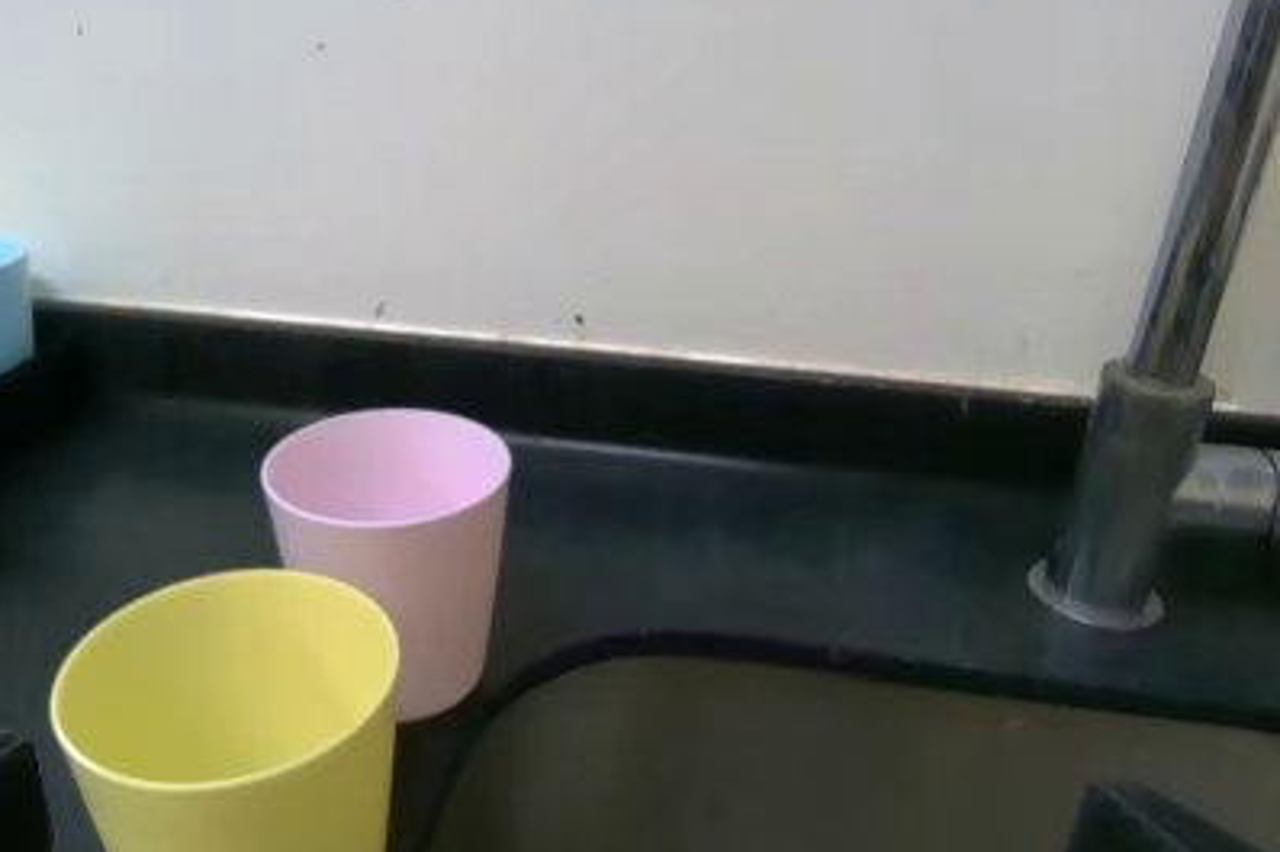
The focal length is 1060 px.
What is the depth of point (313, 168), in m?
0.505
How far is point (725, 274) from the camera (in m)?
0.491
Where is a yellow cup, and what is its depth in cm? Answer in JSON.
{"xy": [226, 686], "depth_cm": 27.6}
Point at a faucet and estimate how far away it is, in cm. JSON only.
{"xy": [1156, 480], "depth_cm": 37.6}
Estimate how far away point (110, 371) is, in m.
0.563
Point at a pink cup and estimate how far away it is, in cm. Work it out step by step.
Location: (384, 480)
Endpoints: (282, 551), (497, 573)
Apparent span = √((497 − 282)² + (573 − 551)²) = 216 px
True span ≈ 6.6 cm
Depth = focal length × true span ÷ apparent span = 1060 × 6.6 ÷ 216 = 32.4 cm
